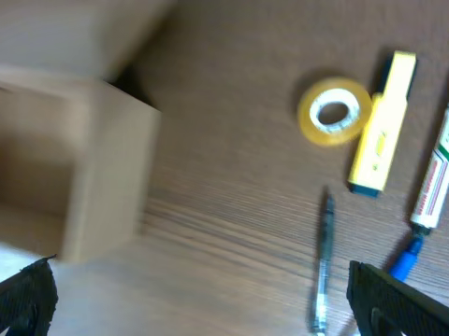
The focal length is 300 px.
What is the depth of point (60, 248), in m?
0.256
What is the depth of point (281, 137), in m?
0.277
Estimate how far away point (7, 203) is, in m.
0.350
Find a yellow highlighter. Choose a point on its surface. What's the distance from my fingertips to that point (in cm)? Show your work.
Where the fingertips would meet: pixel (204, 278), depth ≈ 9.5 cm
Yellow highlighter: pixel (370, 168), depth ≈ 24.6 cm
Forward = object depth - fingertip depth = 24.6 - 9.5 = 15.1 cm
Right of the fingertips ≈ 13.5 cm
Down from the fingertips ≈ -3.4 cm
Distance = √(forward² + right² + down²) = √(15.1² + 13.5² + (-3.4)²) = 20.5 cm
